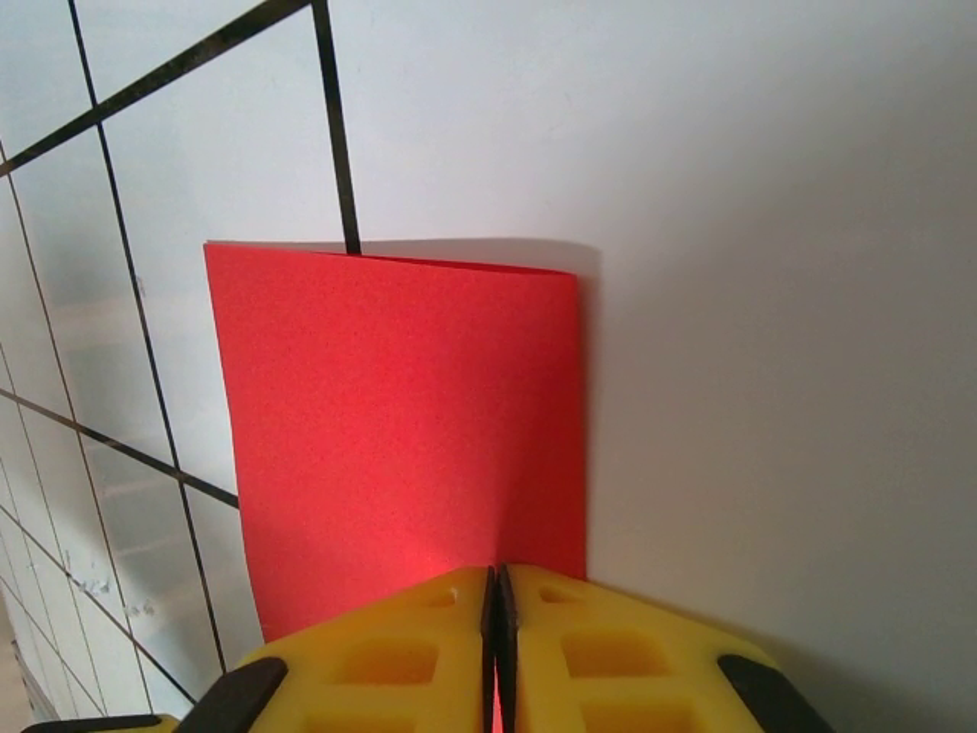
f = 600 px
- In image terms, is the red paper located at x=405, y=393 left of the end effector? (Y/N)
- Y
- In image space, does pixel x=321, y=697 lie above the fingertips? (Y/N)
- N.
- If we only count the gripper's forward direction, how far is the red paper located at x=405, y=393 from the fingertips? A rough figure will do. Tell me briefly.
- 17 mm along the approach axis.
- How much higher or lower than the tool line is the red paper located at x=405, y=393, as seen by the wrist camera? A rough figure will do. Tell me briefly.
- Approximately 27 mm up.
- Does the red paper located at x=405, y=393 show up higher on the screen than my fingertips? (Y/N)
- Y.
